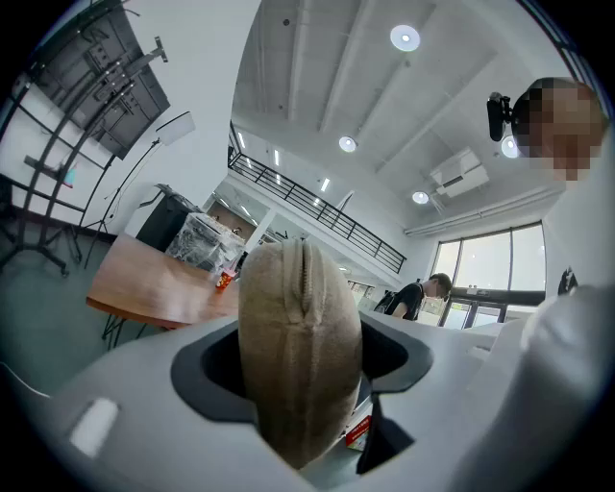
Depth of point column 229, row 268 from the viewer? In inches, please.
Somewhere near 48.5 in.
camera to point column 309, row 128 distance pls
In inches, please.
Roughly 186.6 in from the viewpoint.
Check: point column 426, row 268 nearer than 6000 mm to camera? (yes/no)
Yes
